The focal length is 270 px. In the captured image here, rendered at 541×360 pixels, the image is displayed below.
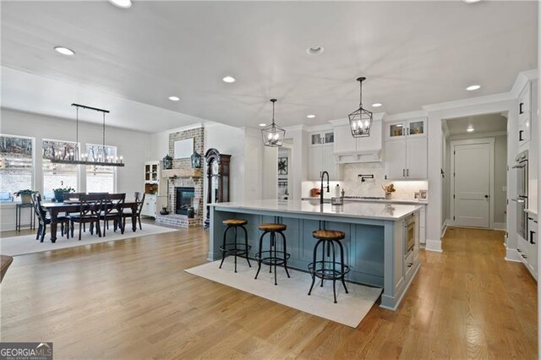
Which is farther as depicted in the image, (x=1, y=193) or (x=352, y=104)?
(x=1, y=193)

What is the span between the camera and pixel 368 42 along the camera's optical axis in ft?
9.30

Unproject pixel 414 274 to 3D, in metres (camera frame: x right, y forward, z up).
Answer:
(1.99, 3.71, -1.30)

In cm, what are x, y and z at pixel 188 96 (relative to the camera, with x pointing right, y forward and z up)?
(-144, 469, 145)

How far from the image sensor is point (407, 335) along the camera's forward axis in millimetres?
2242

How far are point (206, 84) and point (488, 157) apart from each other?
7850mm

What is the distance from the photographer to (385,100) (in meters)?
4.82

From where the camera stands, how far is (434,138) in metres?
5.22

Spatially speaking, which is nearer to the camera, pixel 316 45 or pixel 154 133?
pixel 316 45

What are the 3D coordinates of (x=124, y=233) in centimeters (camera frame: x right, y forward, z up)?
(-350, 645, -129)

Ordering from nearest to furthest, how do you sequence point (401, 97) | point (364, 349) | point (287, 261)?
1. point (364, 349)
2. point (287, 261)
3. point (401, 97)

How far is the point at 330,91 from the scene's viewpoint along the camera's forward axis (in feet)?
14.4

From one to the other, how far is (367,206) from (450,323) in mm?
1685

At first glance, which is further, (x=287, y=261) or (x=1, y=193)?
(x=1, y=193)

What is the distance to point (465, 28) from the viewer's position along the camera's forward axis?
8.39 feet

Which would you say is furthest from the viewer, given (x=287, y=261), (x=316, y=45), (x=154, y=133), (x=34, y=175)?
(x=154, y=133)

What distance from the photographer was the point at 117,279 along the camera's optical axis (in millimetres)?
3457

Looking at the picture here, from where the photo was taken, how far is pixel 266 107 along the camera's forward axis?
17.7 feet

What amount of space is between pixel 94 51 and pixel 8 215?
21.1ft

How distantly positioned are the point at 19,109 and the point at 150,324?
743cm

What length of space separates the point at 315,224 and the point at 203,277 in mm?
1661

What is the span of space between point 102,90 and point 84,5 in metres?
2.31

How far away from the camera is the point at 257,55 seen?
318 cm
